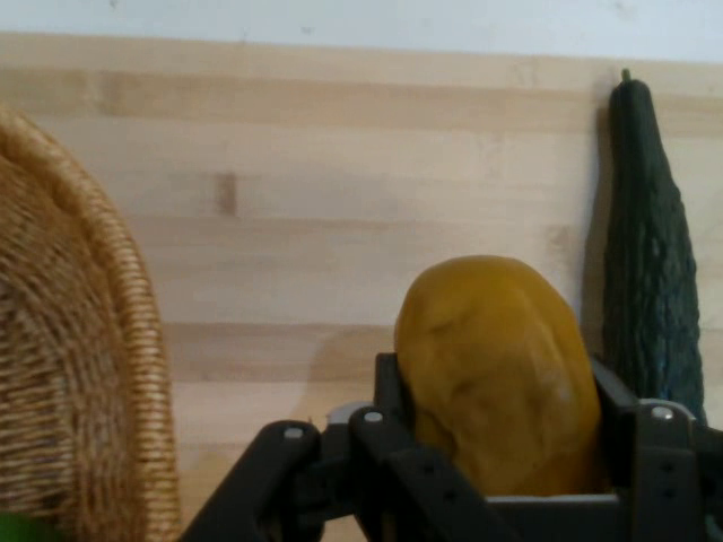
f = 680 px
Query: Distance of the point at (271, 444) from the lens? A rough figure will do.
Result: about 13 centimetres
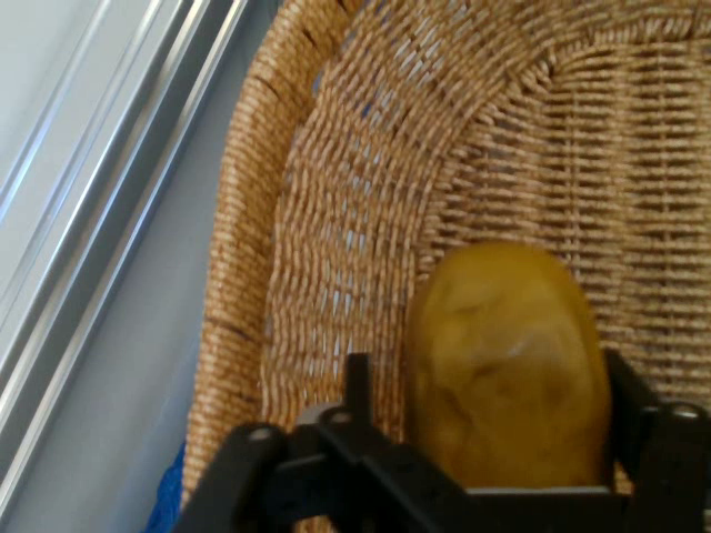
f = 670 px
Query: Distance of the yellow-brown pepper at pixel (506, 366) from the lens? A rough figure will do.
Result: about 17 centimetres
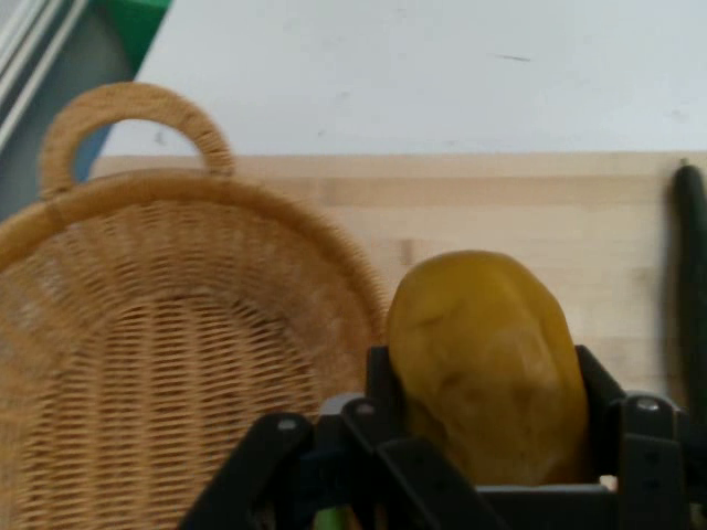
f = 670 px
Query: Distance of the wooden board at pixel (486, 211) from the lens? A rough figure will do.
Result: about 44 centimetres
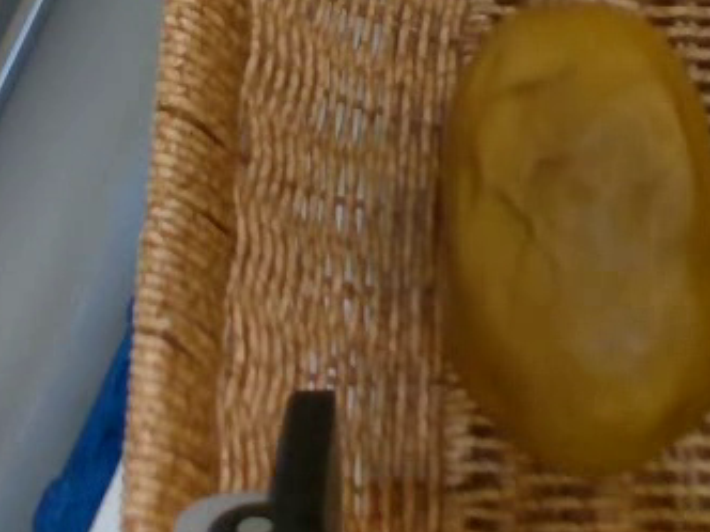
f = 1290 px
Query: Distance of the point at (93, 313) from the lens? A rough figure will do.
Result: about 57 centimetres
